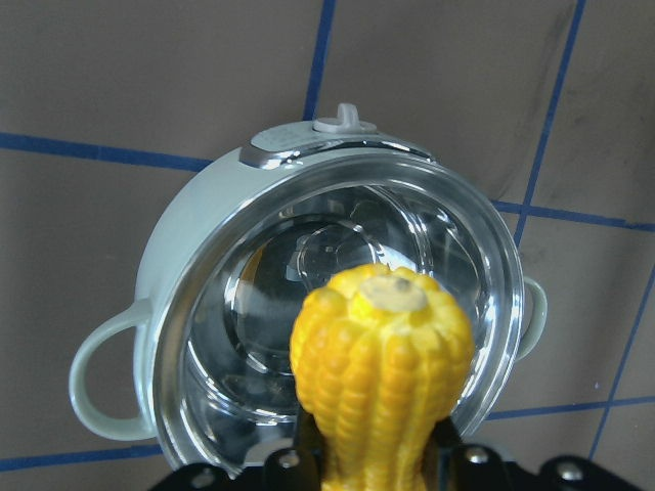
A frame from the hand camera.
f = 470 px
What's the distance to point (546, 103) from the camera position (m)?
0.448 meters
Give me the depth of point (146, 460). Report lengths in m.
0.393 meters
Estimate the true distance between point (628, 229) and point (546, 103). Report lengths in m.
0.204 meters
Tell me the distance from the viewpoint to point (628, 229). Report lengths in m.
0.543 meters
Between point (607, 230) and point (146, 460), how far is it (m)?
0.521 meters
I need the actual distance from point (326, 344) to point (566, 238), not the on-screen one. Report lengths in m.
0.469 meters
